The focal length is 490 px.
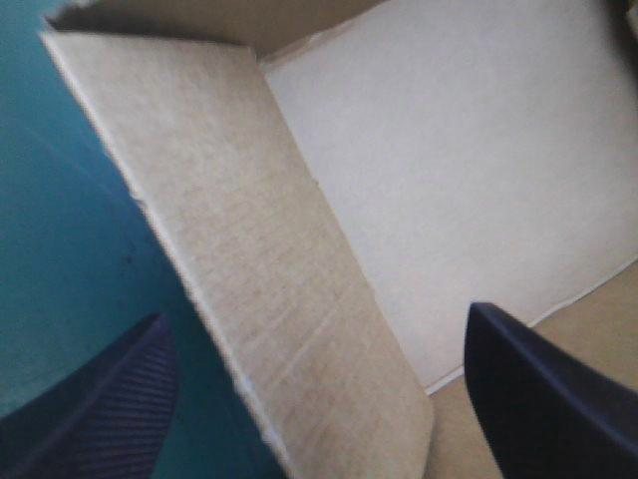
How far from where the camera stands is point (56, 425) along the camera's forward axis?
73mm

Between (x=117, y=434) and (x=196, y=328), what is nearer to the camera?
(x=117, y=434)

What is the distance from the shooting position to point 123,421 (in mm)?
90

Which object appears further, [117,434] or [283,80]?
[283,80]

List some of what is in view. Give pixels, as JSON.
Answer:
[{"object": "tray floor", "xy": [449, 161]}, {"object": "cover", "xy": [244, 220]}]

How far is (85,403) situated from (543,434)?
76 mm

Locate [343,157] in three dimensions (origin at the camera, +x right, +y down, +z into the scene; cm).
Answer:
(1.4, -2.8, 23.9)

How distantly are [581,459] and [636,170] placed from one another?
24.1 centimetres

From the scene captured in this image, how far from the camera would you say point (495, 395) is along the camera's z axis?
0.103 m

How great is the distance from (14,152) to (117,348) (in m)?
0.161

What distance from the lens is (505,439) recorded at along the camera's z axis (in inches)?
3.92

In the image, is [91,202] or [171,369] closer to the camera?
[171,369]

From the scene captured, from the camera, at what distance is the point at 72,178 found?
0.223m

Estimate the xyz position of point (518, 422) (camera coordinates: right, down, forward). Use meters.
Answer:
(0.038, 0.039, 0.093)

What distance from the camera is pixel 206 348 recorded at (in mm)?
230

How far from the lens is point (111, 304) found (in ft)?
0.733

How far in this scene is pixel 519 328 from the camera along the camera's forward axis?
101 millimetres

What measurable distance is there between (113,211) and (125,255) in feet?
0.069
